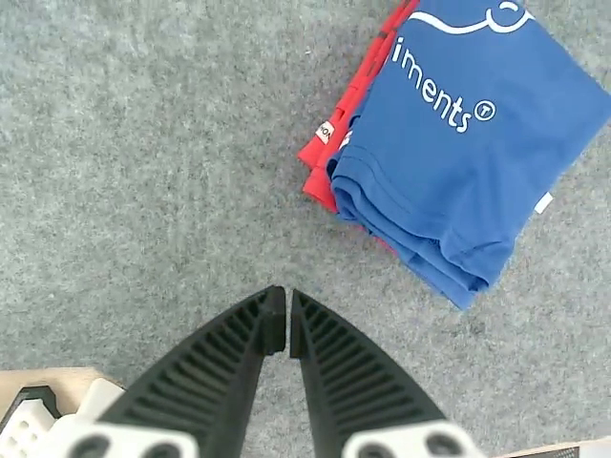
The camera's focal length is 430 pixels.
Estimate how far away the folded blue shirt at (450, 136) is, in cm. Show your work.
Actual size: about 16.4 cm
Endpoints: (379, 238), (534, 18)
Apparent size = sqrt((534 - 379)^2 + (238 - 18)^2) = 269 px
Depth = focal length * actual size / apparent size = 430 * 16.4 / 269 = 26.2 cm
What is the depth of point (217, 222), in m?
0.26
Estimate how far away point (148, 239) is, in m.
0.25
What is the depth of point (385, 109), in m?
0.24
